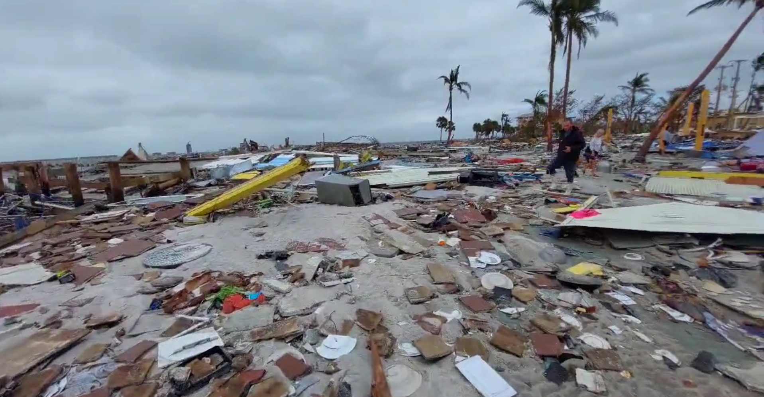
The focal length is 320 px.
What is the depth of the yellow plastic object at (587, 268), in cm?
356.6
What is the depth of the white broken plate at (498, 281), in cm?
330.9
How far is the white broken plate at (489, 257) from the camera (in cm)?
384.4
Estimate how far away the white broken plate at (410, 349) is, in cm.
233.0
